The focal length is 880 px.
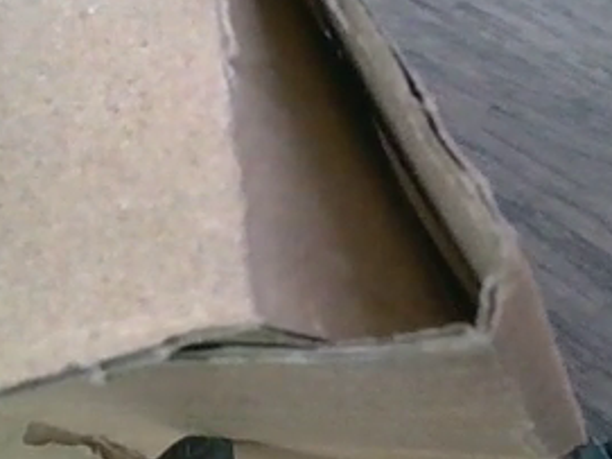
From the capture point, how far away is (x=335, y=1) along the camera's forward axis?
0.073 meters

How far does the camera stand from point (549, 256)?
0.148 metres

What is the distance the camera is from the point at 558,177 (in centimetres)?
15.5

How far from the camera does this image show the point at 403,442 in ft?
0.286

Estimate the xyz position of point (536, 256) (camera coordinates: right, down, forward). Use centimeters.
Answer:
(3.9, 0.5, 14.8)

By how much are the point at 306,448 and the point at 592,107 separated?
98 millimetres

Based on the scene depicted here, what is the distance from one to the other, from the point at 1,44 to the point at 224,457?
0.146 ft

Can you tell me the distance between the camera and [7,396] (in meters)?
0.056

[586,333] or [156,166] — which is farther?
[586,333]

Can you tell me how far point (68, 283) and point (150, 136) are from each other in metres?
0.011

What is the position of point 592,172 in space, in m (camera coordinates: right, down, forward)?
(0.051, -0.010, 0.153)

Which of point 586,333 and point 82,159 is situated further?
point 586,333

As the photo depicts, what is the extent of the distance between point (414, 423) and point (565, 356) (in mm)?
66

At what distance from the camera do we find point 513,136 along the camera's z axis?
0.530 feet

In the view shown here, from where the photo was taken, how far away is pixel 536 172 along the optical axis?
0.513 feet

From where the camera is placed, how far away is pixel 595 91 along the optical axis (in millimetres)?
161

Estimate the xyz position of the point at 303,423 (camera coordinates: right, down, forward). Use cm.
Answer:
(0.0, 1.8, 8.2)

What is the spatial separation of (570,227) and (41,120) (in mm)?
106

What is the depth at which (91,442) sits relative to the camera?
152 millimetres
